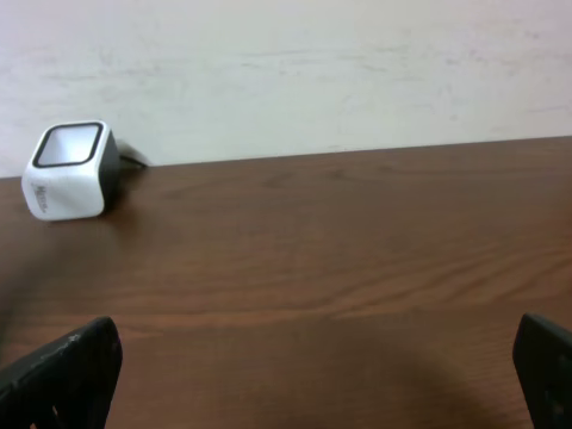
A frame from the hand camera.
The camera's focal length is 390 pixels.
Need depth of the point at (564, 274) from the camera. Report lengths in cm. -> 32.5
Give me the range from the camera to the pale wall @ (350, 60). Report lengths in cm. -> 52.7
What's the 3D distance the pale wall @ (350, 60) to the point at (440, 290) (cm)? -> 34.6
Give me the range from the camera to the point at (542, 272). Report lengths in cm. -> 33.1
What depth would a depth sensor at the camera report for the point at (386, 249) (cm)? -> 38.2
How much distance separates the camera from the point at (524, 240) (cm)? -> 37.4
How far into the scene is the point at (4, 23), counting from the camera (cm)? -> 50.7
